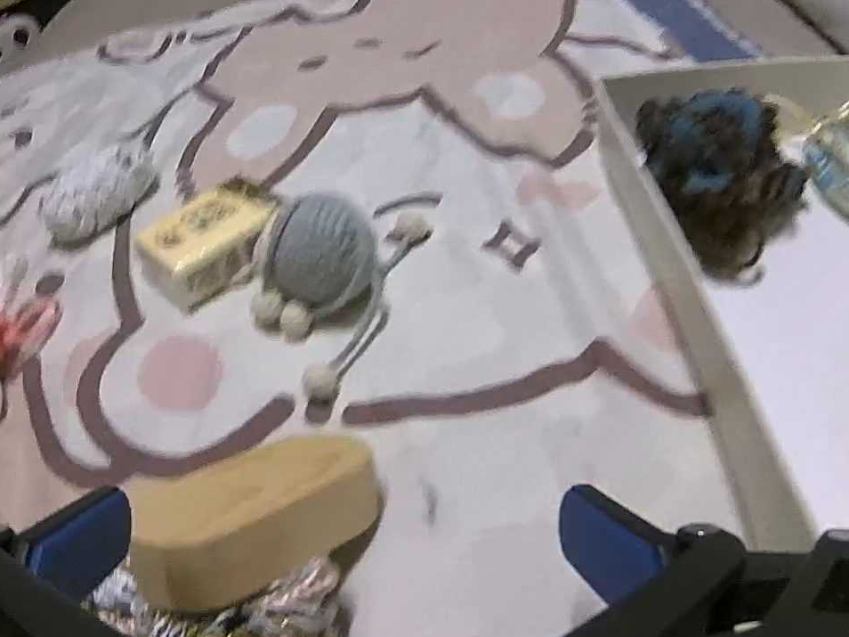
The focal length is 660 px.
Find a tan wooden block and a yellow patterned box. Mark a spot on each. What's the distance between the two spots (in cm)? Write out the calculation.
Tan wooden block: pixel (256, 510), depth ≈ 18.2 cm
Yellow patterned box: pixel (204, 235), depth ≈ 31.0 cm
Difference across the image ≈ 10.5 cm
Depth difference = 31.0 - 18.2 = 12.8 cm
Total distance = √(difference across the image² + depth difference²) = √(10.5² + 12.8²) = 16.6 cm
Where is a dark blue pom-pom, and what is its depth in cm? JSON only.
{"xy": [719, 153], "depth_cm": 22.3}
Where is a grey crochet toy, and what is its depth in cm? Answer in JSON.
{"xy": [319, 252], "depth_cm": 27.3}
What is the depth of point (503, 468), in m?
0.218
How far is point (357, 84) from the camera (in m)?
0.433
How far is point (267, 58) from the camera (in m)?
0.495
